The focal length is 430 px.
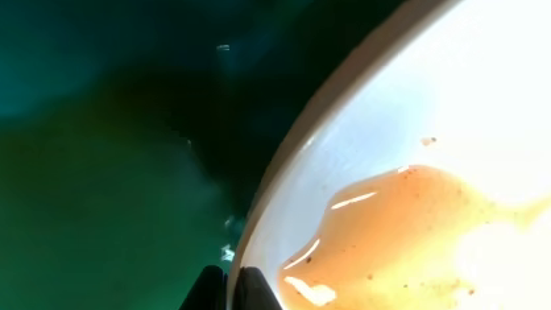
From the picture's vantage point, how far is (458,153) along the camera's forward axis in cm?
10.1

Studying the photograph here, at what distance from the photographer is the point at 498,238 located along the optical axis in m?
0.124

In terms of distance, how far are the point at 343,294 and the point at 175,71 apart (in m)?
0.083

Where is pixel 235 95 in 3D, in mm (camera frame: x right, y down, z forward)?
(-9, -13, 94)

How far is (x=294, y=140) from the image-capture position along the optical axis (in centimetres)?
9.5

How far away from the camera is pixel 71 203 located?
10.9cm

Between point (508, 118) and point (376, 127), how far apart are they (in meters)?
0.030

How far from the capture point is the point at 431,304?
0.465 ft

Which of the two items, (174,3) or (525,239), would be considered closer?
(174,3)

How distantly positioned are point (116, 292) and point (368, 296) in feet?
0.258

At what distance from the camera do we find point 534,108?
98 millimetres

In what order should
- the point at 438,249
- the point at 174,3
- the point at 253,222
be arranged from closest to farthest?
the point at 174,3, the point at 253,222, the point at 438,249

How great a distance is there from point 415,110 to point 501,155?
0.028 m

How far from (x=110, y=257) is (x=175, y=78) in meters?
0.064

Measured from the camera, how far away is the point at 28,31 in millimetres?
79

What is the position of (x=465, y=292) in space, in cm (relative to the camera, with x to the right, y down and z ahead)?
(5.8, 4.2, 14.0)

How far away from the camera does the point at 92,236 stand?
11.7 cm

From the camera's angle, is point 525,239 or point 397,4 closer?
point 397,4

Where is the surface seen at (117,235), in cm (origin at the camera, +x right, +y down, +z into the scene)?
(-4.5, 2.3, 11.8)

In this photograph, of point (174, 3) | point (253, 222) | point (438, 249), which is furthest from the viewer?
point (438, 249)

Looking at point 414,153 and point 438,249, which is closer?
point 414,153

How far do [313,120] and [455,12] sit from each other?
33 millimetres

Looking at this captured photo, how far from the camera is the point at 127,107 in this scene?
9.2cm
